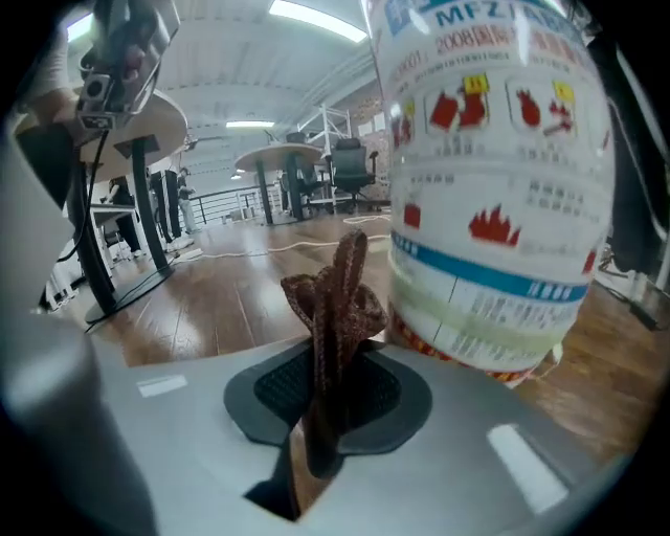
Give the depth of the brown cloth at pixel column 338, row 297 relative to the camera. 7.8 cm
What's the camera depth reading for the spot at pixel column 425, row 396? 4.5 cm
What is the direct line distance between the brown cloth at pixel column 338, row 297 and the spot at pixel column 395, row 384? 4.8 cm
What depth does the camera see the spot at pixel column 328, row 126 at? 203.8 cm
